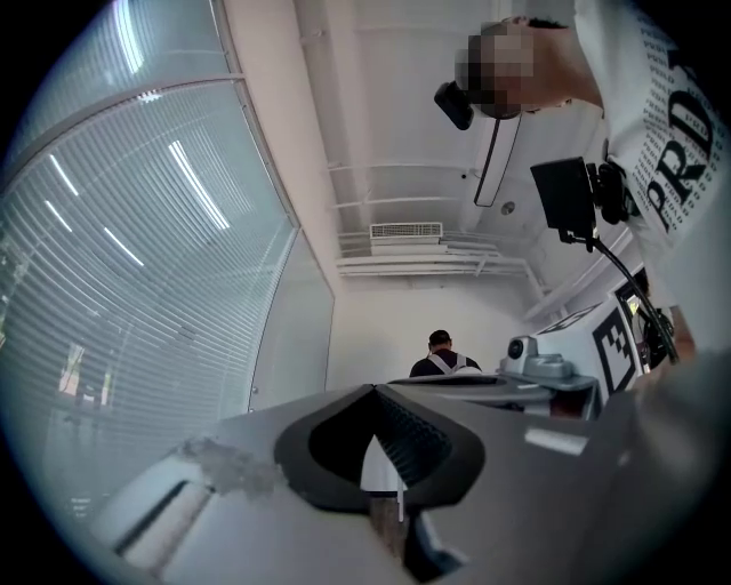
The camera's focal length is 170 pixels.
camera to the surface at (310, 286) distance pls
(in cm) ~154.4 centimeters
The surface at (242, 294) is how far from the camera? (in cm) ~74.3 centimeters
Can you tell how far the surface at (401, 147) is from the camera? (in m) ~1.488 meters
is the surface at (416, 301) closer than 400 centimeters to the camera yes
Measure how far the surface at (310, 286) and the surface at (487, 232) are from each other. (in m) ~2.718 meters
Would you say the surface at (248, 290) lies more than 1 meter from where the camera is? no
